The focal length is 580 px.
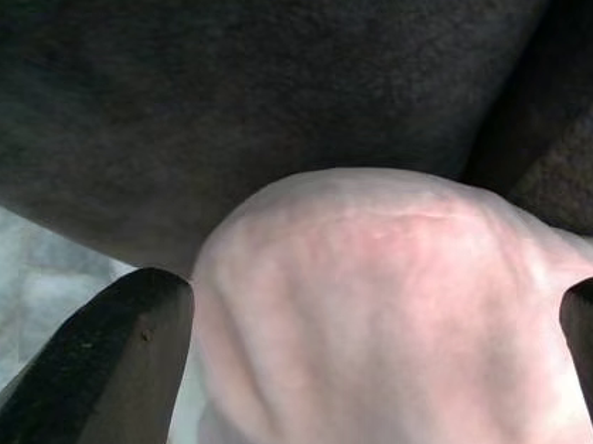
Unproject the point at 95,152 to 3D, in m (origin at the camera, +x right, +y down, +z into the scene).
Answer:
(-0.060, -0.021, 0.178)

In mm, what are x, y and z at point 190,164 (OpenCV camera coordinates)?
(-33, -18, 185)

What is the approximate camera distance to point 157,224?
0.754ft

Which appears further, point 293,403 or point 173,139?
point 173,139

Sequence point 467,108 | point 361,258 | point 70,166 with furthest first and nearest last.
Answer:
1. point 70,166
2. point 467,108
3. point 361,258

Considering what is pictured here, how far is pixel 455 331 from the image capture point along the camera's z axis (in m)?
0.131

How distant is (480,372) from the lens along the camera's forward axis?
0.131m

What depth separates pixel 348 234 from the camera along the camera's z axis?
0.132 m

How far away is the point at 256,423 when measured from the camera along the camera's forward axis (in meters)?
0.148

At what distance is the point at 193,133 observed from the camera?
16.9cm

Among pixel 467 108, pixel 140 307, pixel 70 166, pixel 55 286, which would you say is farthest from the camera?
pixel 55 286

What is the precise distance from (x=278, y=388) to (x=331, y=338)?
21 mm

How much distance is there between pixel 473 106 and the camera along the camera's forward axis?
6.35 inches

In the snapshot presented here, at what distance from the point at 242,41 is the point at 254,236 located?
4.5 centimetres

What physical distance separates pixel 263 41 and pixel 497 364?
93 mm

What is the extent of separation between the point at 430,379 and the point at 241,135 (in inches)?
3.44

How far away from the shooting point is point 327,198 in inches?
5.39

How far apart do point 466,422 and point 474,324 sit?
2.4 centimetres

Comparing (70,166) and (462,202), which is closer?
(462,202)

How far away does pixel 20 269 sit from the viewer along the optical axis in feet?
1.620

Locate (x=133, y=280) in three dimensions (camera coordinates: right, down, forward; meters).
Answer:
(-0.025, 0.009, 0.091)

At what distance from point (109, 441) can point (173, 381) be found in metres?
0.027

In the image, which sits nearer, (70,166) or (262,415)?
(262,415)
